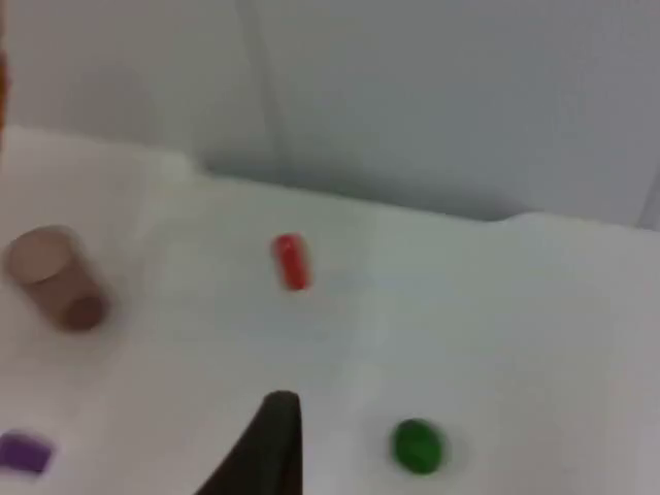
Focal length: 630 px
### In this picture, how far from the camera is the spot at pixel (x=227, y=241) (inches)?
26.8

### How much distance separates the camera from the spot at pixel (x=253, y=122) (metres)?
0.700

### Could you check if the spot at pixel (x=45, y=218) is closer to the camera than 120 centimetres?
Yes.

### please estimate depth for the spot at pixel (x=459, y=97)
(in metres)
0.589

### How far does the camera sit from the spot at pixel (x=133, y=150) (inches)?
31.3

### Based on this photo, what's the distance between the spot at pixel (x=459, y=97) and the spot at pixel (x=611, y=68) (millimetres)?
129

